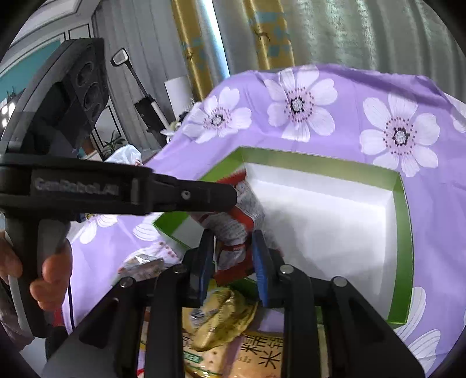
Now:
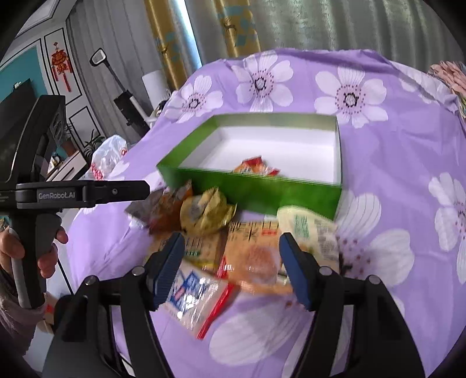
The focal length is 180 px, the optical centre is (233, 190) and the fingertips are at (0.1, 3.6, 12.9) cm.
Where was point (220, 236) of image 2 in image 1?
[228, 350]
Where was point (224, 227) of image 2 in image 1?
[236, 339]
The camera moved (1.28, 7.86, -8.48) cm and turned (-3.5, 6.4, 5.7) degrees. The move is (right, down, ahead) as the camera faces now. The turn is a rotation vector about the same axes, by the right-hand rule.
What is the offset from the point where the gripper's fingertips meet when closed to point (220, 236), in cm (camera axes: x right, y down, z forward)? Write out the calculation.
Match in image 1: (228, 350)
Lens distortion: too large to triangulate
Depth by eye ≈ 21.5 cm
Right of the camera ≈ -1.6 cm
Down from the camera ≈ 5.7 cm
From the fingertips = (right, down, depth) − fingertips = (-1.6, 5.7, 21.5) − (0.1, 3.6, 12.9) = (-1.7, 2.1, 8.6) cm
Between the fingers? no
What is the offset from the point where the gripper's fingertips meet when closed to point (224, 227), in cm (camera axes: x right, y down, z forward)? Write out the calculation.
Match in image 1: (236, 339)
Lens distortion: too large to triangulate
Depth by eye ≈ 22.5 cm
Right of the camera ≈ -1.2 cm
Down from the camera ≈ 4.8 cm
From the fingertips = (right, down, depth) − fingertips = (-1.2, 4.8, 22.5) − (0.1, 3.6, 12.9) = (-1.3, 1.2, 9.6) cm
Between the fingers? no
